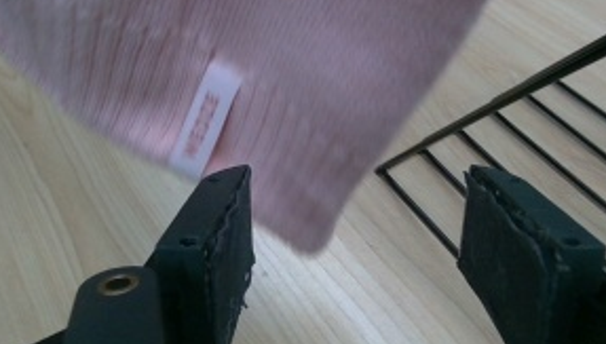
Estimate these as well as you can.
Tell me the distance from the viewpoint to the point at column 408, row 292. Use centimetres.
23.7 cm.

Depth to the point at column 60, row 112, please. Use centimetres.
31.4 cm.

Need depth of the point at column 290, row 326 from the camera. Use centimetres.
22.8 cm.

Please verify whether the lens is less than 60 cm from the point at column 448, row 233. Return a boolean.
True

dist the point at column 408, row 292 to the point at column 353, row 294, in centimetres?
2.9 cm.

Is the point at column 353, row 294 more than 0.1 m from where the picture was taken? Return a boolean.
True

